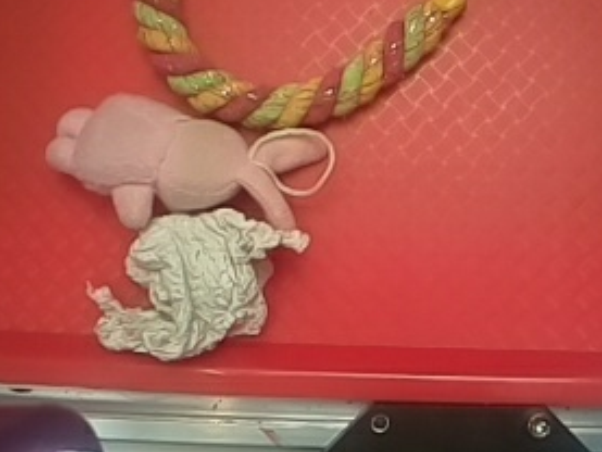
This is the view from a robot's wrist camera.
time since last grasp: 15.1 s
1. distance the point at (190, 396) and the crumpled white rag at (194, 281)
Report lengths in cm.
Approximately 5.5 centimetres.
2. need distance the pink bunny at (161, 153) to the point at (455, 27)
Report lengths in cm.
Approximately 12.8 centimetres.
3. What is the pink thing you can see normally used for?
It's a soft toy, normally used for play, cuddling or decoration.
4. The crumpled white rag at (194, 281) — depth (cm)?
Approximately 27.0 centimetres.
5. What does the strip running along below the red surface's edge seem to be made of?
Silvery metal, perhaps aluminium
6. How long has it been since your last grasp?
It has been 15.1 seconds since my last grasp.
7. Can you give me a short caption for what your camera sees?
Plush toy and other items on red surface
